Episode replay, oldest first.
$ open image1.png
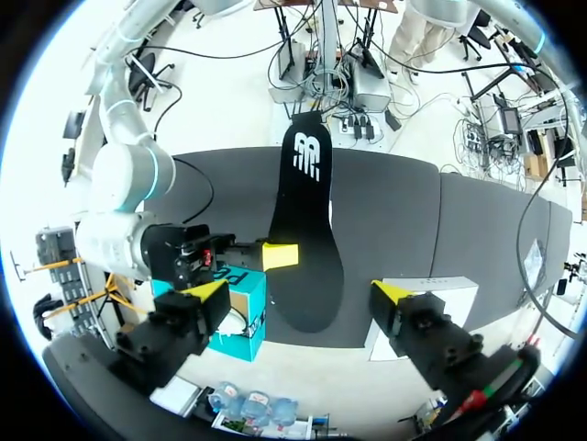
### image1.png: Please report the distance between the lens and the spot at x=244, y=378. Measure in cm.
roughly 147.2 cm

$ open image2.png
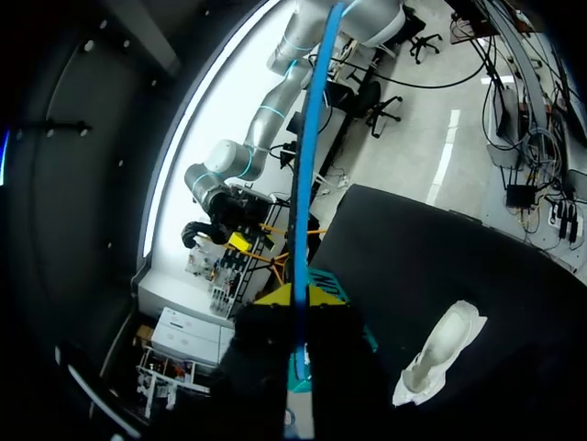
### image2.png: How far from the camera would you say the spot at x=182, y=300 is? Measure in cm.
roughly 280.2 cm

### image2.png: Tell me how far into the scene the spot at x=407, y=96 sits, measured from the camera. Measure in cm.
roughly 176.4 cm

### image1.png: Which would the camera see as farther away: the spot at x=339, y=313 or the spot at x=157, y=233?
the spot at x=339, y=313

